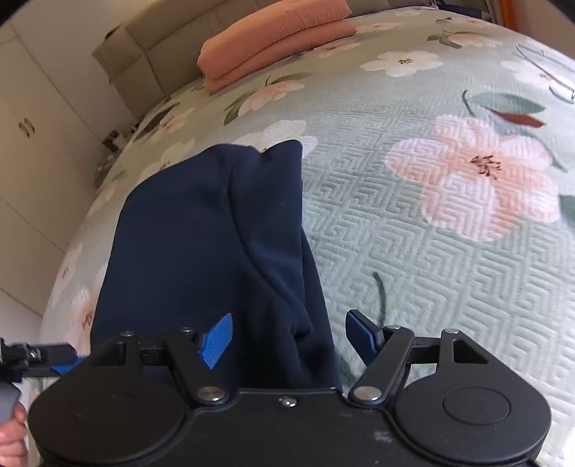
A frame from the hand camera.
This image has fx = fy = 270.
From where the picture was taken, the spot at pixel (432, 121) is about 30 centimetres away.
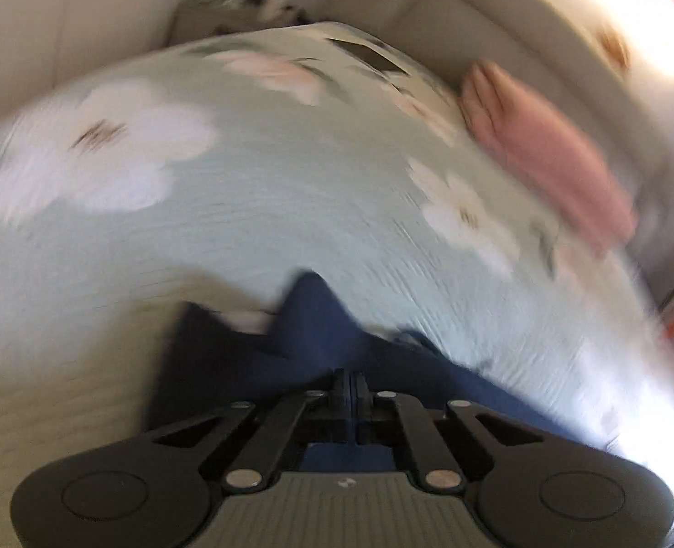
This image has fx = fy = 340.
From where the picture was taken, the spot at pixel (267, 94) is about 34 centimetres away.
